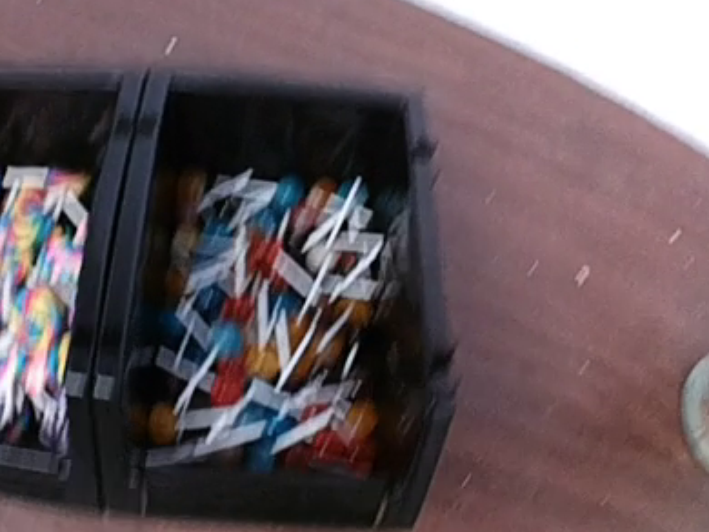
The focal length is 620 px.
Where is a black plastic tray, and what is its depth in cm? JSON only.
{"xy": [215, 124], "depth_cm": 26.9}
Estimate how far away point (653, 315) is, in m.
0.311
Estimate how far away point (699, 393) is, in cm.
27.4
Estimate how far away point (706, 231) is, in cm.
34.3
